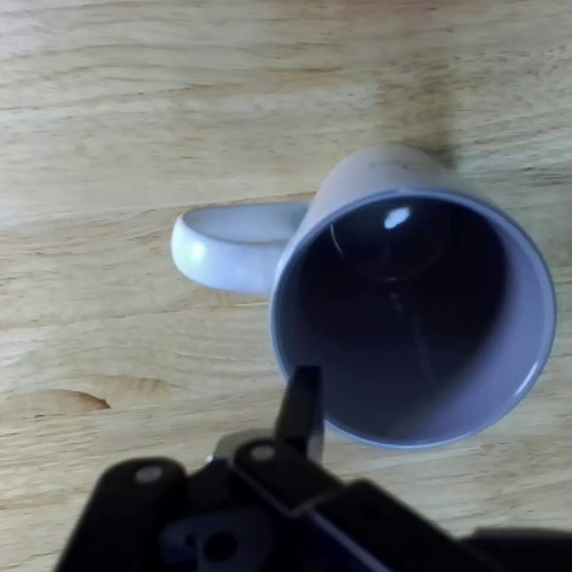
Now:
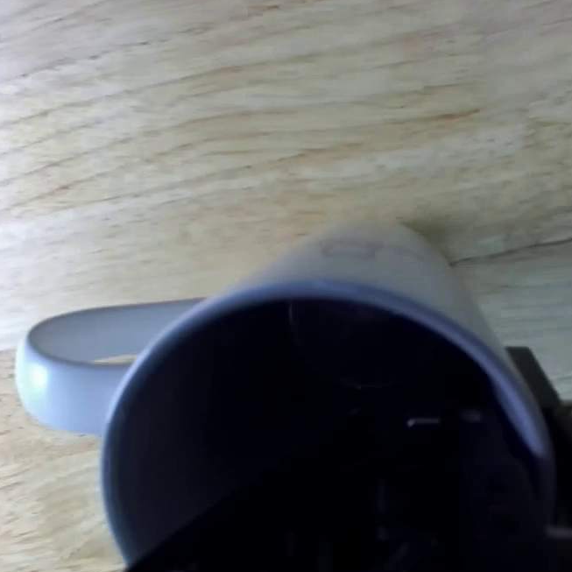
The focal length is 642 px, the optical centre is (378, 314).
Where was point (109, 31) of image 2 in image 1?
out of view
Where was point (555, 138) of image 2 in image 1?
[401, 99]
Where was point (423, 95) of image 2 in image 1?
[296, 49]
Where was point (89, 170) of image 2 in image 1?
out of view
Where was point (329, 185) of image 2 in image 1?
[213, 117]
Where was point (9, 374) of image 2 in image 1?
out of view
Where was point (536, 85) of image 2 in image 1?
[388, 53]
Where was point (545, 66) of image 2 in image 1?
[396, 38]
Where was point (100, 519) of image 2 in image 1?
[0, 390]
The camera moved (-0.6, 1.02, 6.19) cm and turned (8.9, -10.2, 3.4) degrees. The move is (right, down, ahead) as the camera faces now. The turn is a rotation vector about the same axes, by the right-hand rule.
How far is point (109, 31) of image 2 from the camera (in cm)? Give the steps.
Same point in image 1: out of view, so can't triangulate
Depth by eye ≈ 23.6 cm
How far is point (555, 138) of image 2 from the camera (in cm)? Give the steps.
Same point in image 1: (401, 99)
Lens distortion: small
Without the rotation = (401, 99) rotated by (-8.9, 10.2, -3.4) degrees = (505, 198)
Shift in y = 198 - 138 = 60 px
Pixels from centre = 198 - 314 = -116 px
Depth = (focal length * move down - pixels from centre * move ahead) / shift = (642 * 1.02 - (-116) * 6.19) / 60 = (654.84 - (-718.04)) / 60 = 1372.88 / 60 = 22.9 cm
